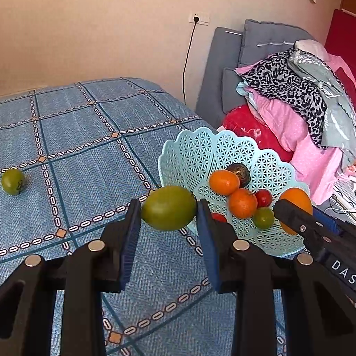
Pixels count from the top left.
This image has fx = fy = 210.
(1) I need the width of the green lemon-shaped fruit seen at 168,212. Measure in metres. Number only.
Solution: 0.031
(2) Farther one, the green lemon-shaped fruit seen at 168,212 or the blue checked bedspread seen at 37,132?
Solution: blue checked bedspread
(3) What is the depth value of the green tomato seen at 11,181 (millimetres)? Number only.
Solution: 220
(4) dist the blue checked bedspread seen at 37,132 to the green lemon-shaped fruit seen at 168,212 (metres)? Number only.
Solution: 0.326
